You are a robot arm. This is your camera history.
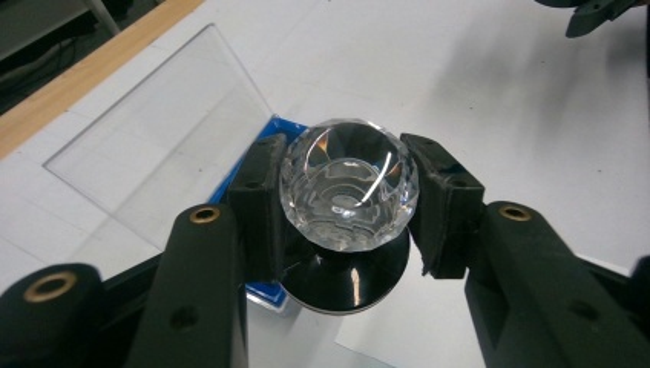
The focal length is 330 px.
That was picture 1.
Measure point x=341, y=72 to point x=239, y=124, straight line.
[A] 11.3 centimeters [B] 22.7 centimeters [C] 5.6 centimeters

[A]

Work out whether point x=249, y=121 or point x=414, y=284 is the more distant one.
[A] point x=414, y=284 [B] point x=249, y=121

[B]

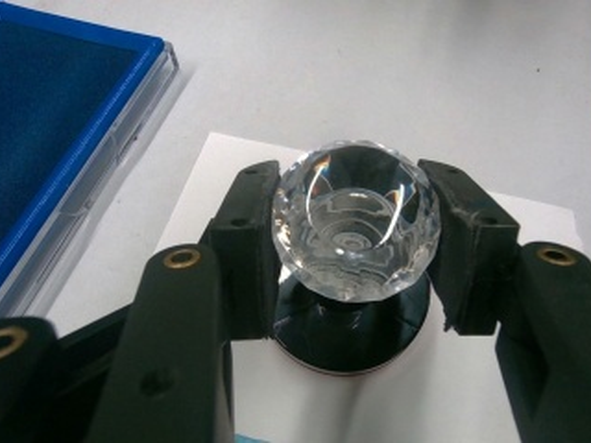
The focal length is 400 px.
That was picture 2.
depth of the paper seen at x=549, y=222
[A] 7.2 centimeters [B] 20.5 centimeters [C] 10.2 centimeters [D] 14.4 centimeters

[D]

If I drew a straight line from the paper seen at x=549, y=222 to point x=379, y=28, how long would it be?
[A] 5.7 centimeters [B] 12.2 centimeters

[B]

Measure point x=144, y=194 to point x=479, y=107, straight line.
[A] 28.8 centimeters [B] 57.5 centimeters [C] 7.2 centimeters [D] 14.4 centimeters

[D]

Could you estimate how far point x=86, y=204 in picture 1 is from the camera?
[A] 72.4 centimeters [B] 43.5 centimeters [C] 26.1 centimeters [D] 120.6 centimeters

[C]

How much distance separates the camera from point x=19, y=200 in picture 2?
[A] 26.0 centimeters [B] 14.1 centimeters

[B]

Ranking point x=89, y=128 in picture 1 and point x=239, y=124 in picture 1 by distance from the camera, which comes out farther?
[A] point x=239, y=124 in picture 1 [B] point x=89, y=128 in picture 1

[A]

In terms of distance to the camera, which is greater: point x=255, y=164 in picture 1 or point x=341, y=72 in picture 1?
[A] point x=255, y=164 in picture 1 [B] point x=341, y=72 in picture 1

[B]

